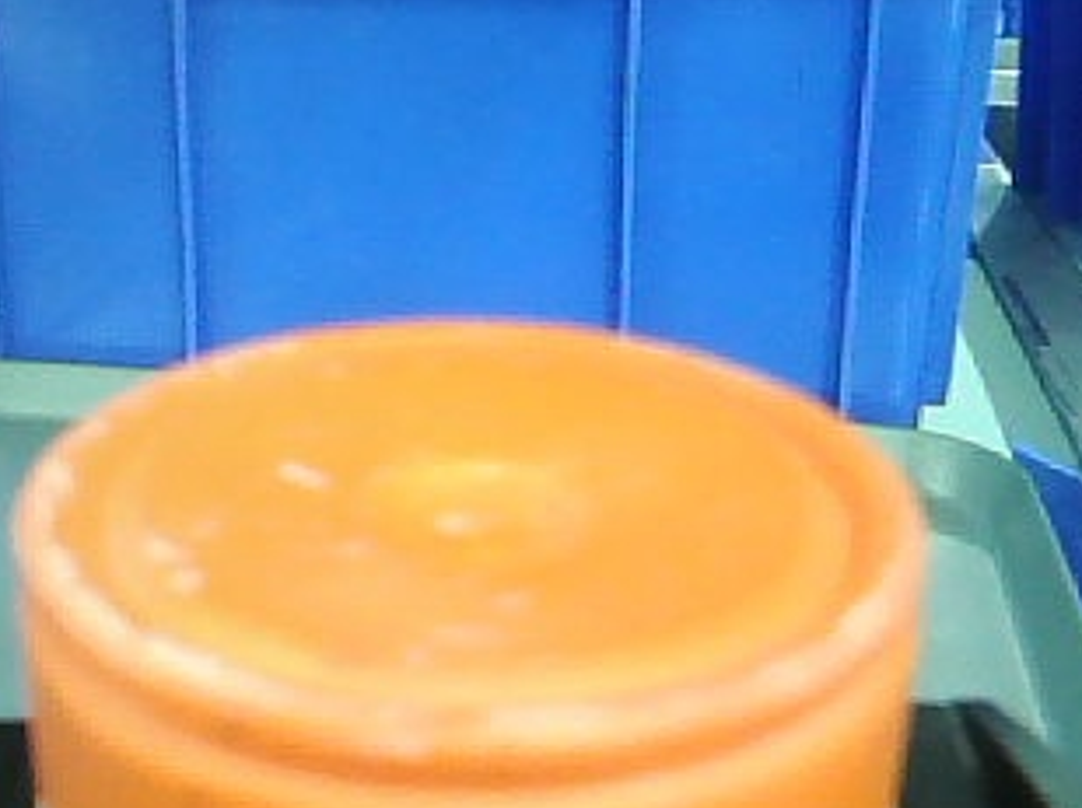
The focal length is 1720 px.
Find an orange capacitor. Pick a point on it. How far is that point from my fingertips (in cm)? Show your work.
Where the fingertips would meet: at (438, 781), depth ≈ 12.0 cm
Orange capacitor: at (470, 690), depth ≈ 7.0 cm
Forward = object depth - fingertip depth = 7.0 - 12.0 = -5.0 cm
Right of the fingertips ≈ 0.1 cm
Down from the fingertips ≈ -1.6 cm
Straight-line distance = √(forward² + right² + down²) = √((-5.0)² + 0.1² + (-1.6)²) = 5.3 cm
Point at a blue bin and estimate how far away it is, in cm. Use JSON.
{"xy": [435, 127], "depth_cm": 51.2}
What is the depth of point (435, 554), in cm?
8.1
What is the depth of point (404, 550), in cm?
8.2
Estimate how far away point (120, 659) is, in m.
0.073
